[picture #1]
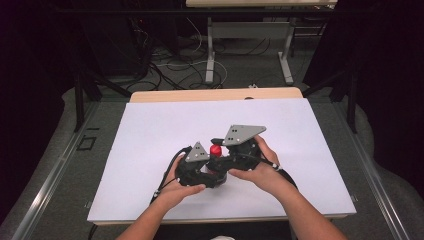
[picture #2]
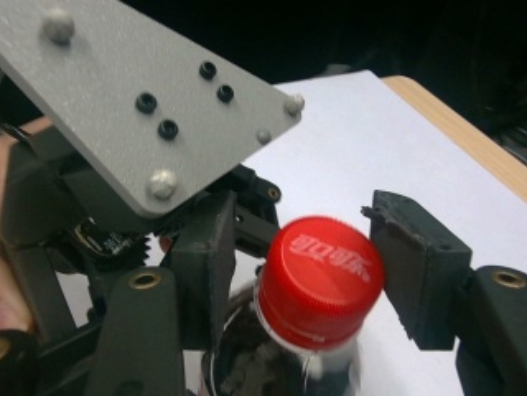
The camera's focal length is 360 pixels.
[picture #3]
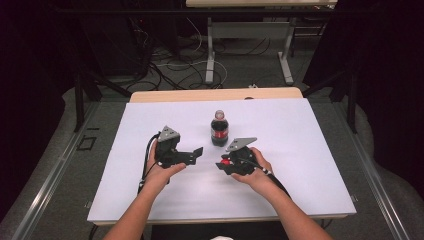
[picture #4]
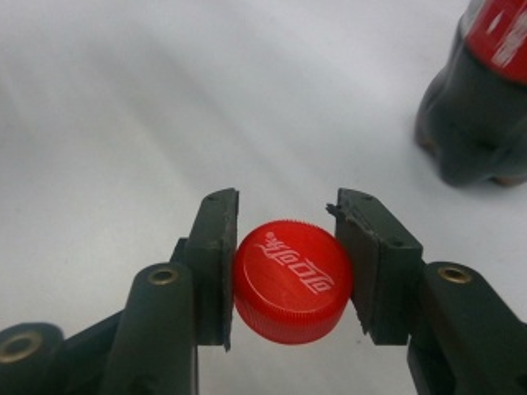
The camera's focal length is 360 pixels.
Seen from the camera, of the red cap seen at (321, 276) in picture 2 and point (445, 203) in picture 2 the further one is point (445, 203) in picture 2.
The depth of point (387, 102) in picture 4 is 0.197 metres.
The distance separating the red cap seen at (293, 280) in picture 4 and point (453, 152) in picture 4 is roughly 0.113 metres.
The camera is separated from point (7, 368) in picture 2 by 0.059 metres.
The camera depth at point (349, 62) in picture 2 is 1.512 metres.
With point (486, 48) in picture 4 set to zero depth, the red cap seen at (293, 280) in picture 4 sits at -0.041 metres.
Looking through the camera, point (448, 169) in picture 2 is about 0.434 metres away.
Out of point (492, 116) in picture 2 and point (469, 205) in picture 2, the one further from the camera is point (492, 116) in picture 2.
